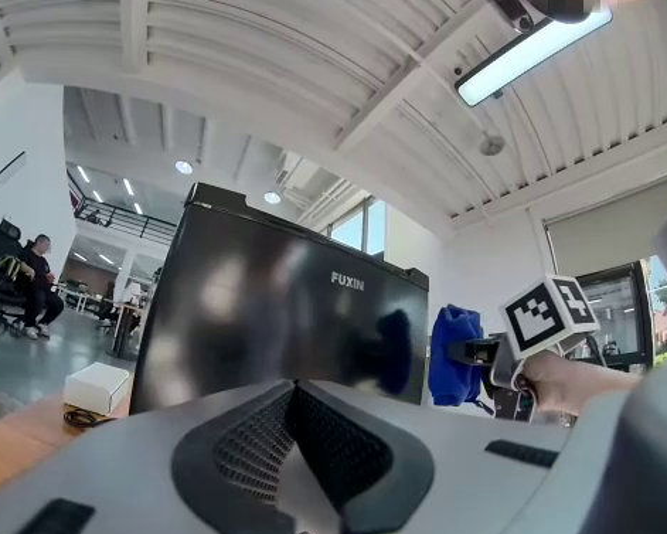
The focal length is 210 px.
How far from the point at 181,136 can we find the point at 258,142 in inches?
88.81

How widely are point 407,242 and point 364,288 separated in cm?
355.4

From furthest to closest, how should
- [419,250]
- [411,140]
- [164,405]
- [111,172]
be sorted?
[111,172]
[419,250]
[411,140]
[164,405]

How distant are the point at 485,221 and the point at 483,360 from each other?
3.015 m

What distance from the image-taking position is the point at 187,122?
4197 millimetres

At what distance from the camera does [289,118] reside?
63.68 inches

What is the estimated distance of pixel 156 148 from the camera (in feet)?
15.021

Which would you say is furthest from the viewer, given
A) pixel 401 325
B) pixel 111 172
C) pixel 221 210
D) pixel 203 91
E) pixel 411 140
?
pixel 111 172

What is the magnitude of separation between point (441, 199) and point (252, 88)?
7.809ft

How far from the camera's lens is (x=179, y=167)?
492.5cm

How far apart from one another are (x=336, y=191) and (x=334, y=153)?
4123 mm

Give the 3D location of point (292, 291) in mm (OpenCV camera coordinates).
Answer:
(-45, 27, 234)

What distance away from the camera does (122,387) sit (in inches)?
16.75

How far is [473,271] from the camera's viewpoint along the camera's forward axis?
2.549 metres

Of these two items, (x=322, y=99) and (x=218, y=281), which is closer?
(x=218, y=281)

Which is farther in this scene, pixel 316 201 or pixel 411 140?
pixel 316 201

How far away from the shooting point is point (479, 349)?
0.239 metres

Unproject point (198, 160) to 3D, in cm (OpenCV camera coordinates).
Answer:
(-394.5, -333.1, 534.5)

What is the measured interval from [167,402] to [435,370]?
0.341 metres

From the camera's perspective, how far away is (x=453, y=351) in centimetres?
27.7

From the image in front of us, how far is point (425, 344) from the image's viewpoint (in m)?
0.359

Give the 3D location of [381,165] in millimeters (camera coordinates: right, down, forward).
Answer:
(519, -1051, 2144)
